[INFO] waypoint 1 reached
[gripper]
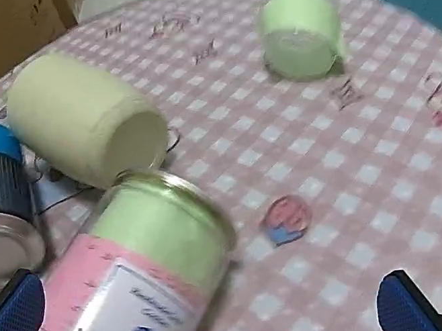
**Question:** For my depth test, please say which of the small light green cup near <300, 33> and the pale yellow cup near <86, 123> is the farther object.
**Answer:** The small light green cup, it's more distant.

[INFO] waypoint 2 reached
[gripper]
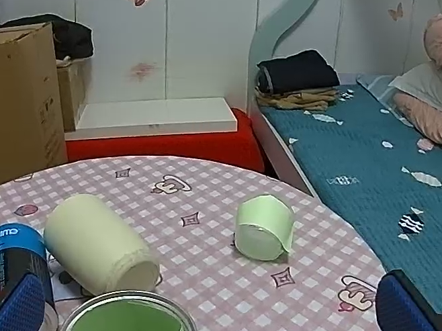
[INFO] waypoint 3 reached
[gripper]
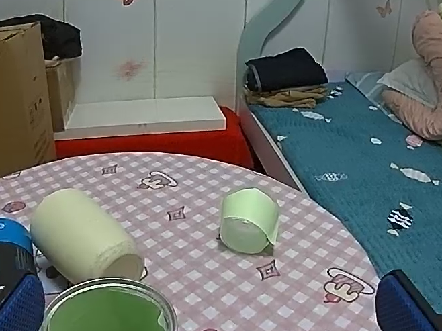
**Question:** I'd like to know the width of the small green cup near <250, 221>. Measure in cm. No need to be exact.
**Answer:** 6 cm, roughly.

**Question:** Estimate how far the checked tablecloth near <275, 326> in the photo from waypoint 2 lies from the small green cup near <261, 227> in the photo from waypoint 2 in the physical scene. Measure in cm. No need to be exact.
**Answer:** I'd say 10 cm.

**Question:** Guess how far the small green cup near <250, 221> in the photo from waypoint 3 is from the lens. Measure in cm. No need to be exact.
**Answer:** It's 41 cm away.

